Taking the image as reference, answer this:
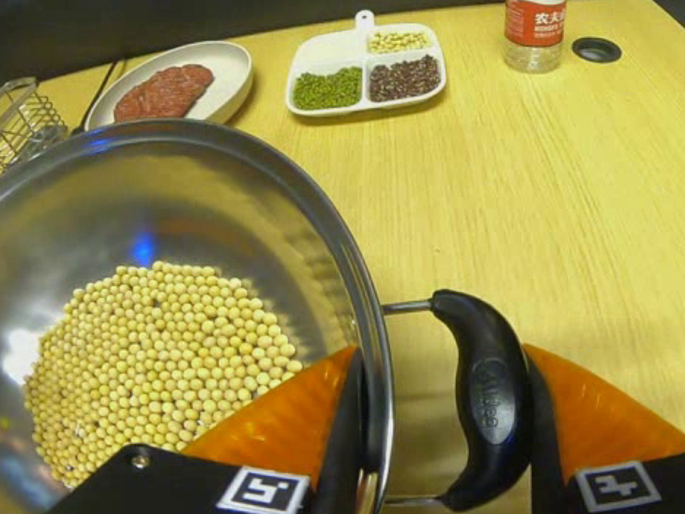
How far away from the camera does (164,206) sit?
229 millimetres

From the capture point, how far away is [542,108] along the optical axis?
0.36m

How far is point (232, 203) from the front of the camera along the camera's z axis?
0.674ft

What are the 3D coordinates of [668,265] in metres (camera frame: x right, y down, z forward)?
(0.210, 0.017, 0.257)

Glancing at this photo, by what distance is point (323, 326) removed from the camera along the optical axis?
19.0 centimetres

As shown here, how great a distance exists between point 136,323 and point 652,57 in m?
0.53

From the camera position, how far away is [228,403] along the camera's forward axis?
0.20m

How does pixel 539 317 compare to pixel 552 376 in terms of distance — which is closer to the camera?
pixel 552 376

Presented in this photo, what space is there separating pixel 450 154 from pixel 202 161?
0.735 feet

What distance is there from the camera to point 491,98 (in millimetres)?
387

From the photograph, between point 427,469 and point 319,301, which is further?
point 427,469

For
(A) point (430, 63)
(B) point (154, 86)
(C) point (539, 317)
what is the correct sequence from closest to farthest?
(C) point (539, 317) < (A) point (430, 63) < (B) point (154, 86)

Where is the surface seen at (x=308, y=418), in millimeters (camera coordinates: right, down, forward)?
(-10, 46, 112)

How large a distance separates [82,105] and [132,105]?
0.14 m

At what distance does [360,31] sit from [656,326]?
0.45 meters

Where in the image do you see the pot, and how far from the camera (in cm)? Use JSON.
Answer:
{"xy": [151, 209], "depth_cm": 23.3}

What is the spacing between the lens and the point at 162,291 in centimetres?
23.6

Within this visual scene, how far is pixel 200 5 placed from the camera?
50.8 cm
